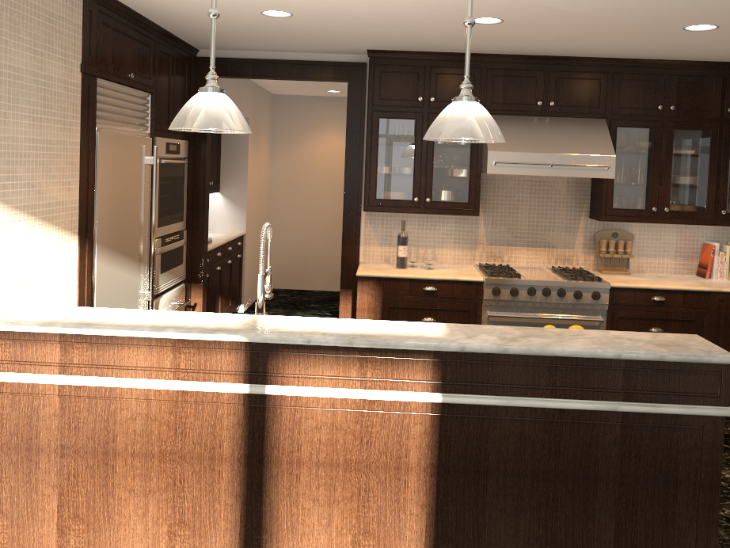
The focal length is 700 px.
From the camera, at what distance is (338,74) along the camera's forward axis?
5.57 metres

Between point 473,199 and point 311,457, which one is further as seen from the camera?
point 473,199

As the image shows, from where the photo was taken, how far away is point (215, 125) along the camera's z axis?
2.54m

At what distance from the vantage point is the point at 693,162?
5303mm

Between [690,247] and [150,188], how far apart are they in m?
4.24

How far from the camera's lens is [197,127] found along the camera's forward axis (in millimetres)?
2529

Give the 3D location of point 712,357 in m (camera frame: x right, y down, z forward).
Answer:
(1.20, 0.29, 2.45)

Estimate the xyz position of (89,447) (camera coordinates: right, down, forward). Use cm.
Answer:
(-99, 62, 261)

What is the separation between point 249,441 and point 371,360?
53 centimetres

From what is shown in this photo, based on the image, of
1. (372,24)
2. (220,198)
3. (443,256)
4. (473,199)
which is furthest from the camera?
(220,198)

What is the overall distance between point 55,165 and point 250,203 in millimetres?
4616

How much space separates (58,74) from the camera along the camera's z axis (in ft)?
10.8

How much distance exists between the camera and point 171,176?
513 cm

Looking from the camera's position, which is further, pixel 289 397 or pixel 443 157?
pixel 443 157

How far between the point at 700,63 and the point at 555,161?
1407 millimetres

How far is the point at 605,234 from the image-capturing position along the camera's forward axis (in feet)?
18.5

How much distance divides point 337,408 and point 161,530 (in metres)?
0.79

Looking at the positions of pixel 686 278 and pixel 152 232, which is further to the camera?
pixel 686 278

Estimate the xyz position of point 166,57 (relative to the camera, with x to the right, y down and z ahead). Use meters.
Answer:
(-1.42, -1.54, 4.87)

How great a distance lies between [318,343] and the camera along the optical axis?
8.17ft

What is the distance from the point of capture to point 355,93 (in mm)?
5586

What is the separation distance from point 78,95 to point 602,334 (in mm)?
2773

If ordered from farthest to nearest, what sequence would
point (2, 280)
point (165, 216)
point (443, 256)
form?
point (443, 256)
point (165, 216)
point (2, 280)
